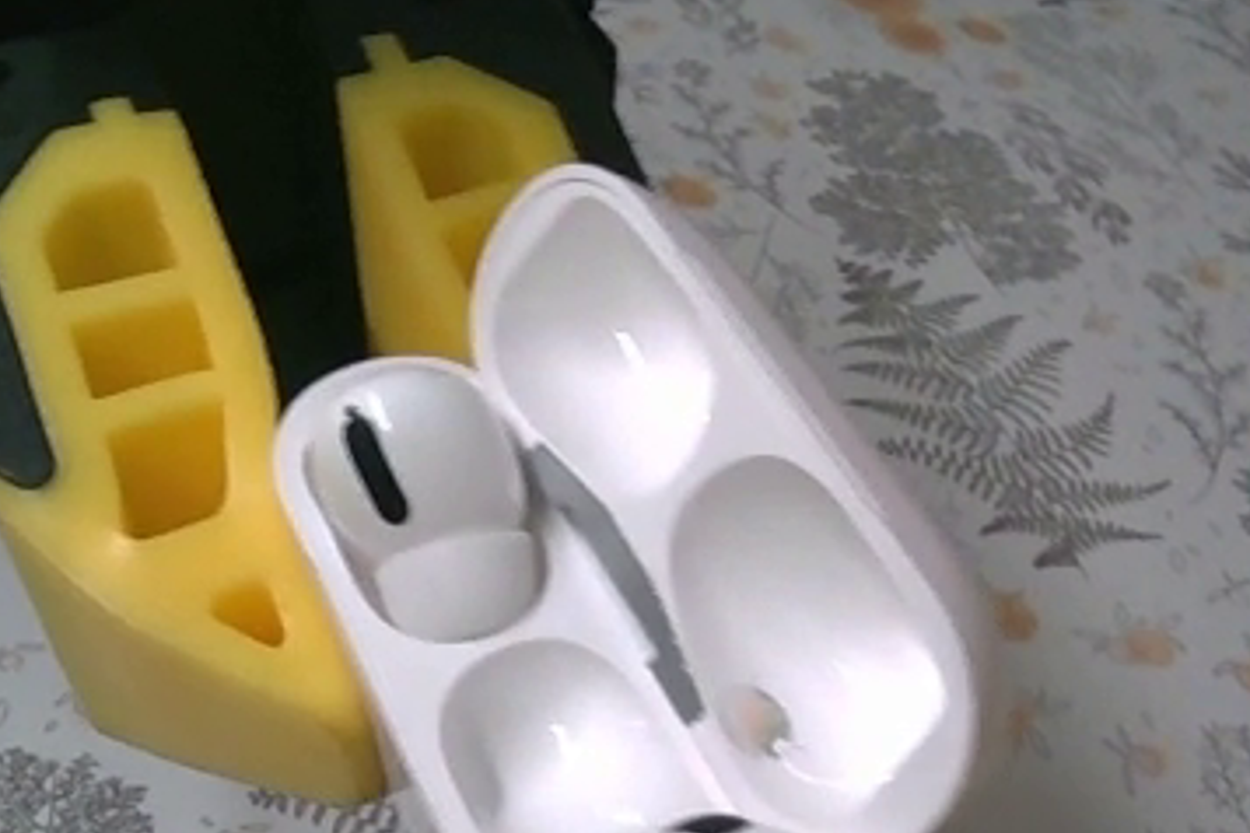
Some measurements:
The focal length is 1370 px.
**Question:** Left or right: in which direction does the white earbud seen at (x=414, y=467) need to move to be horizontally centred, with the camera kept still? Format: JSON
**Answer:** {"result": "right"}

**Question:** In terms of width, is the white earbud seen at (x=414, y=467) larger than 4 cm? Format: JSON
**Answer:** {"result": false}

